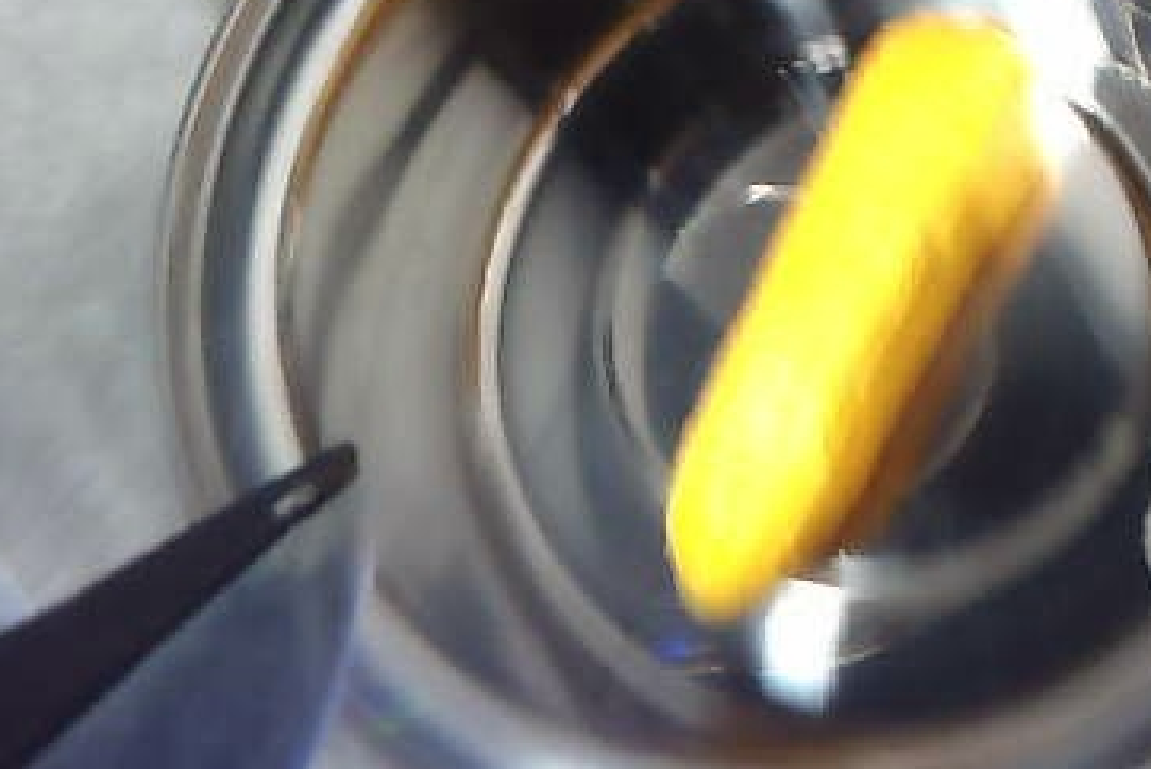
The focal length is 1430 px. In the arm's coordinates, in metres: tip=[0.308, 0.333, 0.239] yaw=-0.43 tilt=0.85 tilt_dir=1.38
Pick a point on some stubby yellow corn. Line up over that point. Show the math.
Stubby yellow corn: at (859, 304)
Going straight down, the gripper lands at: (1003, 734)
Offset right in the image ≈ -0.014 m
Offset up in the image ≈ 0.069 m
Image right, in the arm's axes = (cos(yaw), sin(yaw)) = (cos(-0.43), sin(-0.43)) = (0.909, -0.417)
Image up, in the arm's axes = (-sin(yaw), cos(yaw)) = (0.417, 0.909)
Move = offset right × image right + offset up × image up = -0.014 × (0.909, -0.417) + 0.069 × (0.417, 0.909) = (0.016, 0.069) m
Target = tip + move = (0.308, 0.333) + (0.016, 0.069) = (0.324, 0.402) m
Length of the move = √(0.016² + 0.069²) = 0.071 m
Lined up already (within 0.02 m)? 0.071 ≥ 0.02, so no
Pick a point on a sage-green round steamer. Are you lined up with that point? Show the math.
Sage-green round steamer: at (467, 113)
Going straight down, the gripper lands at: (1003, 734)
Offset right in the image ≈ -0.105 m
Offset up in the image ≈ 0.126 m
Image right, in the arm's axes = (cos(yaw), sin(yaw)) = (cos(-0.43), sin(-0.43)) = (0.909, -0.417)
Image up, in the arm's axes = (-sin(yaw), cos(yaw)) = (0.417, 0.909)
Move = offset right × image right + offset up × image up = -0.105 × (0.909, -0.417) + 0.126 × (0.417, 0.909) = (-0.043, 0.158) m
Target = tip + move = (0.308, 0.333) + (-0.043, 0.158) = (0.265, 0.491) m
Length of the move = √((-0.043)² + 0.158²) = 0.164 m
Lined up (within 0.02 m)? 0.164 ≥ 0.02, so no
